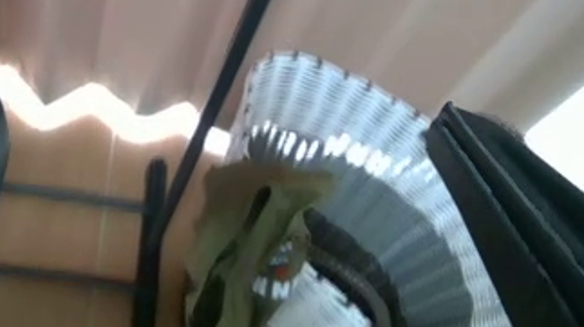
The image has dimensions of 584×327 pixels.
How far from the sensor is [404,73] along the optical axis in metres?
1.187

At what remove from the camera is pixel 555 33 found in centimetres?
112.2

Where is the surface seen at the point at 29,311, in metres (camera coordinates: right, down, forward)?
(-0.426, 0.245, 0.900)

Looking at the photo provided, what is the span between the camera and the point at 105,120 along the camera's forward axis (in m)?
1.118

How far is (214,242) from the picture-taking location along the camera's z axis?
2.027 feet

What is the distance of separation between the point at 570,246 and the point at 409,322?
0.856 meters

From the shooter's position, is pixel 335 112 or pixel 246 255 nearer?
pixel 246 255

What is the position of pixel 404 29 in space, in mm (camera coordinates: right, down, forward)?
(194, -238, 1088)

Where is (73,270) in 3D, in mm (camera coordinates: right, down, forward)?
(-374, 186, 961)

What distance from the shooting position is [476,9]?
42.46 inches

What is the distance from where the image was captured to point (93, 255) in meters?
0.987

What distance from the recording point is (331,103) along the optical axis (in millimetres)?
880

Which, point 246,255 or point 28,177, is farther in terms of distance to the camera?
point 28,177

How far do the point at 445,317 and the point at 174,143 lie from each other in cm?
57.8

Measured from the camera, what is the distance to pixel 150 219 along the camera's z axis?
1.043 m

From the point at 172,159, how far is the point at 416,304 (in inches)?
20.03

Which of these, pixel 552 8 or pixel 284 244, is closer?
pixel 284 244

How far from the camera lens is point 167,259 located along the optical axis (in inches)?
40.77

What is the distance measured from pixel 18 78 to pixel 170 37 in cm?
32.3

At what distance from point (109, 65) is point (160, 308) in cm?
45.0

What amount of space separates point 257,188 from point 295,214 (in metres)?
0.049
